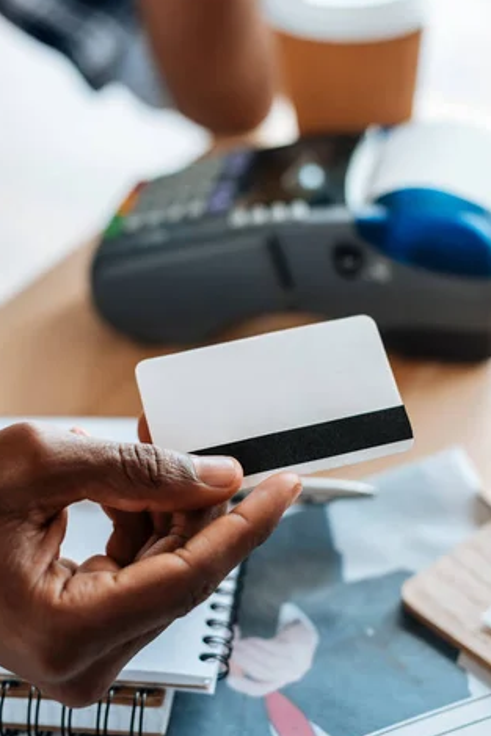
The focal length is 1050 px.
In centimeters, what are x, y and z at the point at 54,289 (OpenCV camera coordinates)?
(-15, -6, 85)

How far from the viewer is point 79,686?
0.43m

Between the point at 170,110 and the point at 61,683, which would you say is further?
the point at 170,110

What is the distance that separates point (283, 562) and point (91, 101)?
1.73 metres

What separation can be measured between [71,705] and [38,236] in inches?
56.9

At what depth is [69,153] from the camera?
203 cm

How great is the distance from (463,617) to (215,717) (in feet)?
0.45

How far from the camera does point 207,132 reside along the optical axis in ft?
3.50

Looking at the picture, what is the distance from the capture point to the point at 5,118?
7.09ft

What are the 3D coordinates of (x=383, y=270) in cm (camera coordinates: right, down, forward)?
(9, -7, 70)

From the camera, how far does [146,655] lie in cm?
51

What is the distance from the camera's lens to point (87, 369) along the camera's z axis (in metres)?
0.76

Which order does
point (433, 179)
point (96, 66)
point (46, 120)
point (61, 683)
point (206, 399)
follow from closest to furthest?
point (61, 683) → point (206, 399) → point (433, 179) → point (96, 66) → point (46, 120)

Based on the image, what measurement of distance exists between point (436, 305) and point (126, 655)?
0.36 m

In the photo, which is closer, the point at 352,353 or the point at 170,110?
the point at 352,353

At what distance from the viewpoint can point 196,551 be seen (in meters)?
0.43

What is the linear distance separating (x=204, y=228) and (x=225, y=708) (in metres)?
0.34

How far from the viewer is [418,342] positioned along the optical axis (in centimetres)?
73

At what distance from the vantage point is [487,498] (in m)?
0.60

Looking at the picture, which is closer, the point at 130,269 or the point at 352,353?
the point at 352,353

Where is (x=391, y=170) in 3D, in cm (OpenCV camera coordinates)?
(10, -14, 74)

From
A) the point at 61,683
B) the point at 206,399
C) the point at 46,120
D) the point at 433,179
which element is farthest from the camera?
the point at 46,120

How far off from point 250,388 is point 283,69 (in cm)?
42
